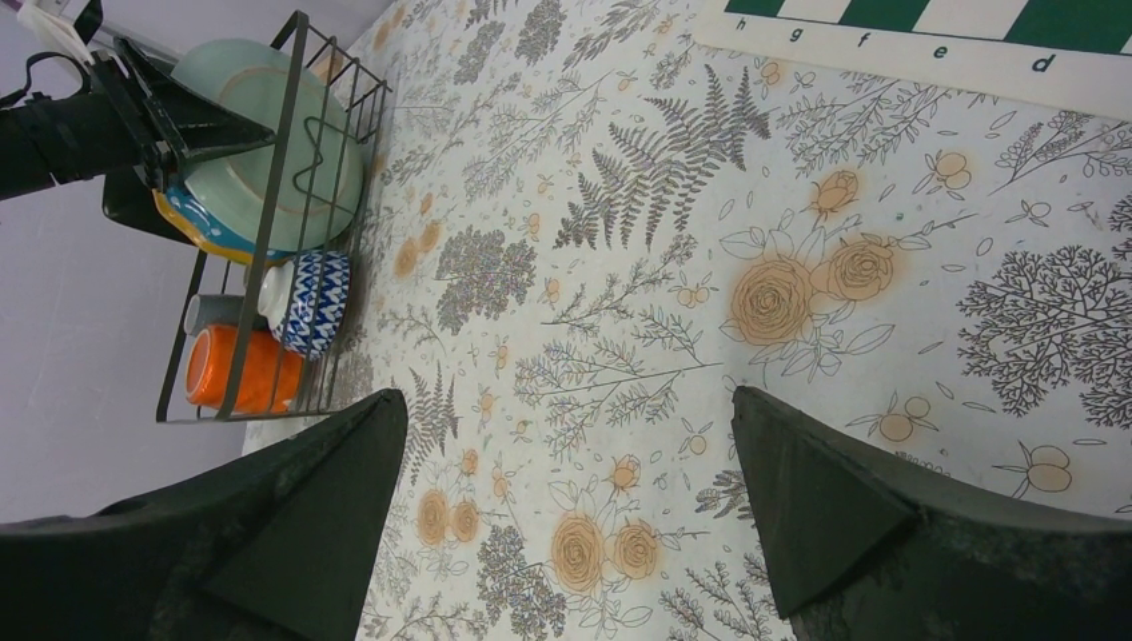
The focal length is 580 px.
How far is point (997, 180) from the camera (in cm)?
21.5
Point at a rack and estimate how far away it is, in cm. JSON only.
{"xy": [371, 99], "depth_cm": 68.6}
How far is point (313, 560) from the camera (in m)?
0.10
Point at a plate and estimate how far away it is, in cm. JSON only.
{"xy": [234, 70], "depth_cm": 52.5}
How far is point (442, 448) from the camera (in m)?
0.43
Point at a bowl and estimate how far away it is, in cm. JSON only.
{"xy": [305, 314], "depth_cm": 53.6}
